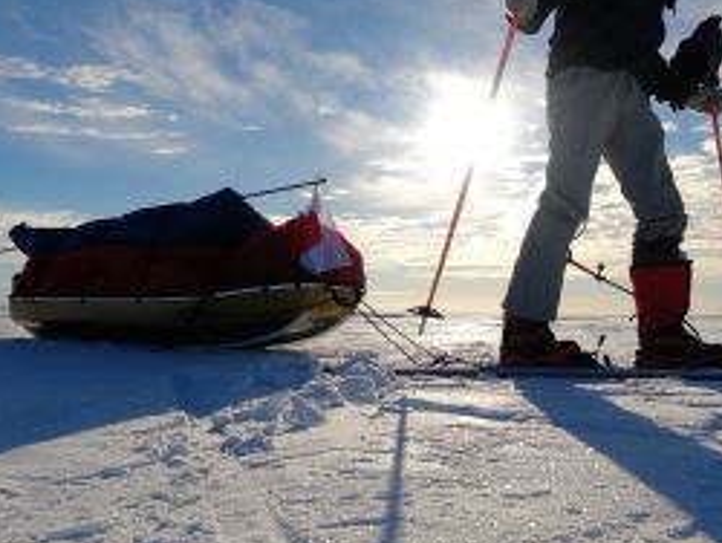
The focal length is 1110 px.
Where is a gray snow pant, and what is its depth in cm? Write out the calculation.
Position in the image: (570, 177)
Opposite edges: (547, 322), (631, 73)
Apparent size = sqrt((631 - 547)**2 + (322 - 73)**2) = 263 px
Actual size ~ 92.6 cm
Distance from the camera = focal length * actual size / apparent size = 1110 * 92.6 / 263 = 390.8 cm
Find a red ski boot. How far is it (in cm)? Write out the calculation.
Position in the image: (671, 322)
Opposite edges: (642, 264), (697, 368)
Apparent size = sqrt((697 - 642)**2 + (368 - 264)**2) = 118 px
Actual size ~ 41.0 cm
Distance from the camera = focal length * actual size / apparent size = 1110 * 41.0 / 118 = 385.7 cm
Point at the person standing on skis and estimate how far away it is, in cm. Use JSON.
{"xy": [605, 116], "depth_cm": 392.1}
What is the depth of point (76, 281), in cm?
482.7
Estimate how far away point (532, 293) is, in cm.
381.0
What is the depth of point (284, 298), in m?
4.419
